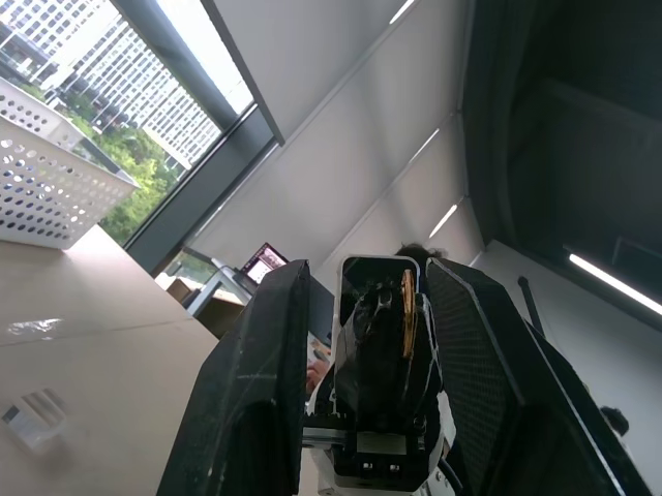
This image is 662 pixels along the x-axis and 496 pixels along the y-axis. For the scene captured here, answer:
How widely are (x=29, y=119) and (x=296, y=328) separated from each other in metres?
0.608

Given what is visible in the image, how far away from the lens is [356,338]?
0.376 feet

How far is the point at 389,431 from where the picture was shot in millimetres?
134

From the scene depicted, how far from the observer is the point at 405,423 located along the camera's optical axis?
0.132 meters

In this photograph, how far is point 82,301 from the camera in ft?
1.414

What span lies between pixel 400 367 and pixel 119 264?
59.7 centimetres

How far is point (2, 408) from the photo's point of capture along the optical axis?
236mm

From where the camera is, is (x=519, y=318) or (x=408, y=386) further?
(x=408, y=386)

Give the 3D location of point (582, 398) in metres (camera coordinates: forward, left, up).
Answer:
(0.063, -0.039, -0.023)

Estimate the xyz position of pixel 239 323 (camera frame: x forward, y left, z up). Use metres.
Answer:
(0.074, 0.017, -0.014)

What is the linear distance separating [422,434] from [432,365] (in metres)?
0.035

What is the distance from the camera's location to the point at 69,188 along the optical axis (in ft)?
1.504

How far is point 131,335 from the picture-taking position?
449 millimetres

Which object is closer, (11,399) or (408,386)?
(408,386)

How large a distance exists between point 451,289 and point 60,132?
0.649 m

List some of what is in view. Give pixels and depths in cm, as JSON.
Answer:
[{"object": "coin", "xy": [408, 311], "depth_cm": 10.4}]

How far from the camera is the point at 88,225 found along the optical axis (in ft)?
1.746
